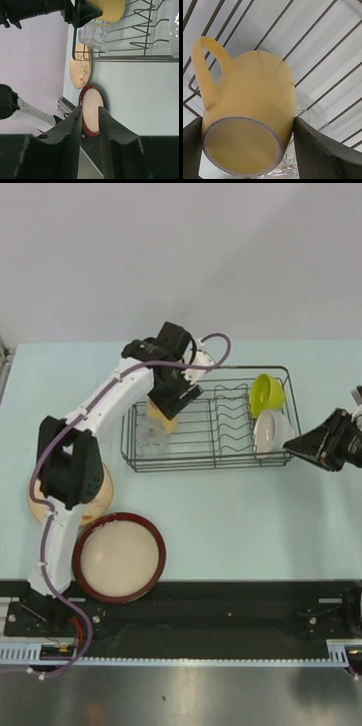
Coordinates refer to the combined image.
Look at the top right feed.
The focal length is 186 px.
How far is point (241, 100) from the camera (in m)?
0.12
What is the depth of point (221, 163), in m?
0.13
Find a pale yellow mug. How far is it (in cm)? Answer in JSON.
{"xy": [250, 98], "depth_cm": 12.2}
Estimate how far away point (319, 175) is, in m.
0.09
